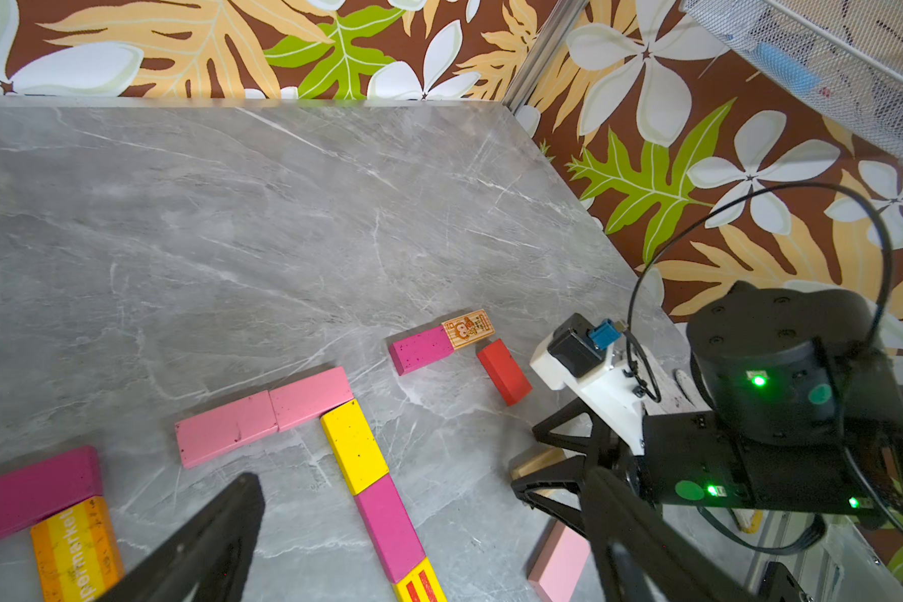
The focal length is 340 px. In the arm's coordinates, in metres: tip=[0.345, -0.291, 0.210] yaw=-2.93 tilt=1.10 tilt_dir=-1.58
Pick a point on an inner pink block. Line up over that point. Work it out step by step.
Inner pink block: at (312, 397)
Where the gripper would land: (316, 524)
Gap right in the image ≈ -0.019 m
Gap up in the image ≈ 0.079 m
Image right, in the arm's axes = (cos(yaw), sin(yaw)) = (cos(-2.93), sin(-2.93)) = (-0.978, -0.210)
Image up, in the arm's axes = (-sin(yaw), cos(yaw)) = (0.210, -0.978)
Move = gap right × image right + gap up × image up = -0.019 × (-0.978, -0.210) + 0.079 × (0.210, -0.978) = (0.035, -0.073) m
New position = tip + move = (0.345, -0.291) + (0.035, -0.073) = (0.380, -0.364) m
Length of the move = √(0.035² + (-0.073)²) = 0.081 m
Lined up before the move (within 0.02 m)? 0.081 ≥ 0.02, so no
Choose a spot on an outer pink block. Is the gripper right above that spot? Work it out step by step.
Outer pink block: at (226, 427)
Where the gripper would land: (316, 524)
Gap right in the image ≈ -0.074 m
Gap up in the image ≈ 0.053 m
Image right, in the arm's axes = (cos(yaw), sin(yaw)) = (cos(-2.93), sin(-2.93)) = (-0.978, -0.210)
Image up, in the arm's axes = (-sin(yaw), cos(yaw)) = (0.210, -0.978)
Move = gap right × image right + gap up × image up = -0.074 × (-0.978, -0.210) + 0.053 × (0.210, -0.978) = (0.084, -0.036) m
New position = tip + move = (0.345, -0.291) + (0.084, -0.036) = (0.429, -0.327) m
Length of the move = √(0.084² + (-0.036)²) = 0.091 m
Lined up (within 0.02 m)? 0.091 ≥ 0.02, so no
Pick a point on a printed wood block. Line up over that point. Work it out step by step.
Printed wood block: at (468, 330)
Where the gripper would land: (316, 524)
Gap right in the image ≈ 0.127 m
Gap up in the image ≈ 0.165 m
Image right, in the arm's axes = (cos(yaw), sin(yaw)) = (cos(-2.93), sin(-2.93)) = (-0.978, -0.210)
Image up, in the arm's axes = (-sin(yaw), cos(yaw)) = (0.210, -0.978)
Move = gap right × image right + gap up × image up = 0.127 × (-0.978, -0.210) + 0.165 × (0.210, -0.978) = (-0.090, -0.188) m
New position = tip + move = (0.345, -0.291) + (-0.090, -0.188) = (0.255, -0.479) m
Length of the move = √((-0.090)² + (-0.188)²) = 0.208 m
Lined up before the move (within 0.02 m)? 0.208 ≥ 0.02, so no
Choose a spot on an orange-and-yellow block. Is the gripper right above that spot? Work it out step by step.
Orange-and-yellow block: at (77, 551)
Where the gripper would land: (316, 524)
Gap right in the image ≈ -0.129 m
Gap up in the image ≈ -0.014 m
Image right, in the arm's axes = (cos(yaw), sin(yaw)) = (cos(-2.93), sin(-2.93)) = (-0.978, -0.210)
Image up, in the arm's axes = (-sin(yaw), cos(yaw)) = (0.210, -0.978)
Move = gap right × image right + gap up × image up = -0.129 × (-0.978, -0.210) + (-0.014) × (0.210, -0.978) = (0.123, 0.041) m
New position = tip + move = (0.345, -0.291) + (0.123, 0.041) = (0.468, -0.250) m
Length of the move = √(0.123² + 0.041²) = 0.130 m
Lined up (within 0.02 m)? 0.130 ≥ 0.02, so no
